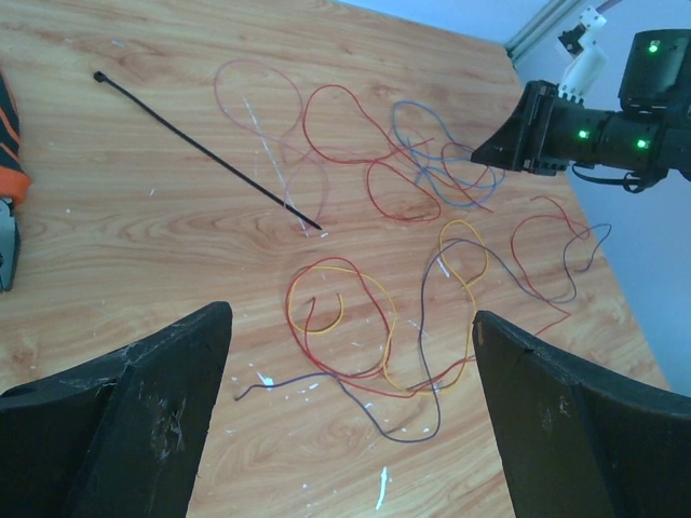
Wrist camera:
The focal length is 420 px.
From where the picture was taken, the spot at (91, 66) is about 37.8 cm away.
Comparing how far the spot at (546, 395) and the spot at (651, 325) are from the camera, the nearer is the spot at (546, 395).
As for the spot at (613, 84) and the spot at (174, 128), the farther away is the spot at (613, 84).
When the spot at (541, 220) and the spot at (212, 190) are compared by distance to the camera, the closer is the spot at (212, 190).
Going straight from the spot at (212, 190) to the spot at (174, 128) covers 7.0 cm.
Going straight from the spot at (651, 325) to the spot at (541, 220) covers 29.4 cm.
The spot at (91, 66) and the spot at (546, 395) sit about 45.0 cm from each other.
